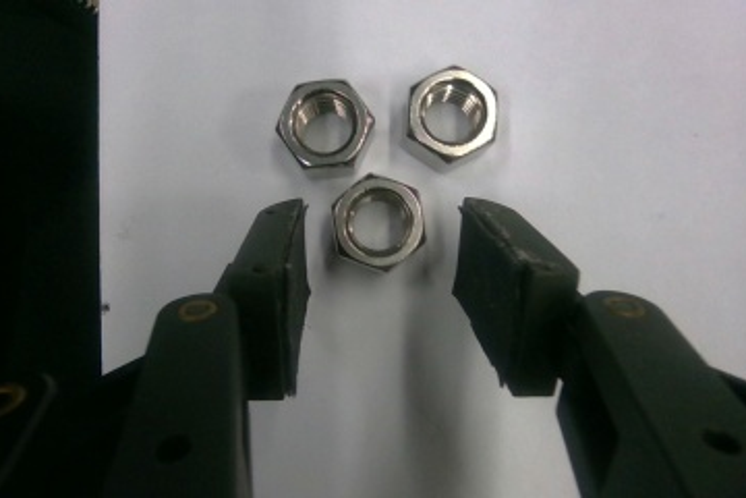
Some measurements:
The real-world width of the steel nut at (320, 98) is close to 0.9 inches.
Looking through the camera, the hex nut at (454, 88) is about 4.2 inches away.
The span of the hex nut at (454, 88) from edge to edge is 0.8 inches.
